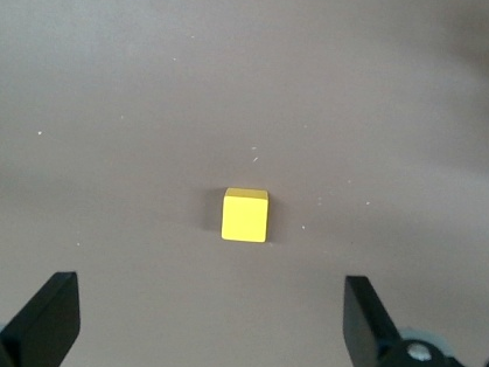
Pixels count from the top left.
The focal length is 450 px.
Could you work out how far sideways the hand needs to shift to line up with the yellow block, in centimeters?
Roughly 1.5 centimetres to the right.

Please estimate how far the yellow block lies ahead of the gripper tips along its pointing axis. [centimeters]
Looks like 33.9 centimetres.

